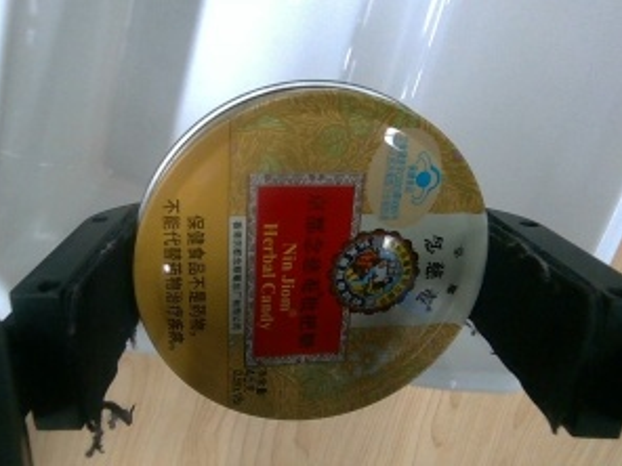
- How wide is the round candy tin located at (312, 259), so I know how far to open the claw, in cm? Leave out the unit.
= 7
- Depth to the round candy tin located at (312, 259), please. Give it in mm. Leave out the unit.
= 83
